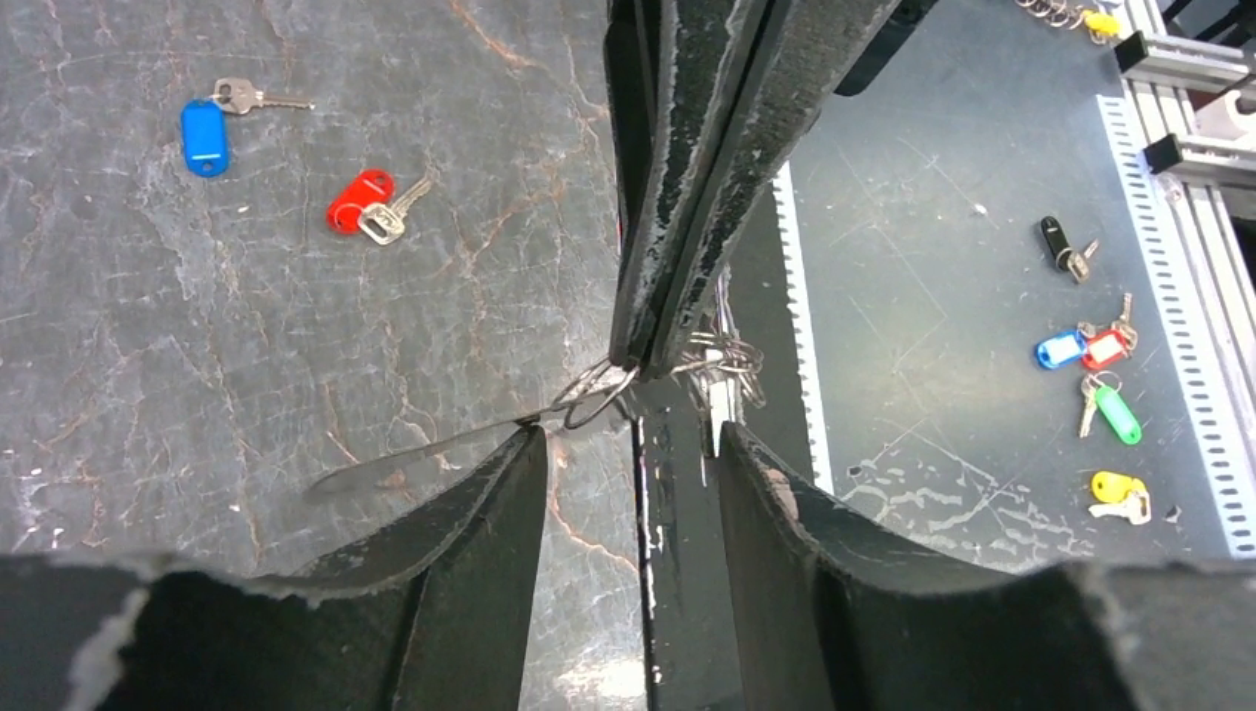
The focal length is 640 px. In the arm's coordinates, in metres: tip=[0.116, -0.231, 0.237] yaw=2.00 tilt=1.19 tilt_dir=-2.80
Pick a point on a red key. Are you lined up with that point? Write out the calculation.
Red key: pixel (372, 185)
Going straight down, the gripper lands at: (546, 508)
Offset right in the picture ≈ -0.113 m
Offset up in the picture ≈ 0.189 m
Picture right, in the arm's axes = (cos(yaw), sin(yaw)) = (cos(2.00), sin(2.00)) = (-0.416, 0.909)
Picture up, in the arm's axes = (-sin(yaw), cos(yaw)) = (-0.909, -0.416)
Move = offset right × picture right + offset up × picture up = -0.113 × (-0.416, 0.909) + 0.189 × (-0.909, -0.416) = (-0.125, -0.181) m
Target = tip + move = (0.116, -0.231) + (-0.125, -0.181) = (-0.009, -0.412) m
Distance to move = √((-0.125)² + (-0.181)²) = 0.220 m
Lined up (within 0.02 m)? 0.220 ≥ 0.02, so no
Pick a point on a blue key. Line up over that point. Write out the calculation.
Blue key: pixel (202, 119)
Going straight down, the gripper lands at: (546, 508)
Offset right in the picture ≈ -0.208 m
Offset up in the picture ≈ 0.217 m
Picture right, in the arm's axes = (cos(yaw), sin(yaw)) = (cos(2.00), sin(2.00)) = (-0.416, 0.909)
Picture up, in the arm's axes = (-sin(yaw), cos(yaw)) = (-0.909, -0.416)
Move = offset right × picture right + offset up × picture up = -0.208 × (-0.416, 0.909) + 0.217 × (-0.909, -0.416) = (-0.111, -0.279) m
Target = tip + move = (0.116, -0.231) + (-0.111, -0.279) = (0.005, -0.510) m
Distance to move = √((-0.111)² + (-0.279)²) = 0.300 m
Lined up already (within 0.02 m)? 0.300 ≥ 0.02, so no
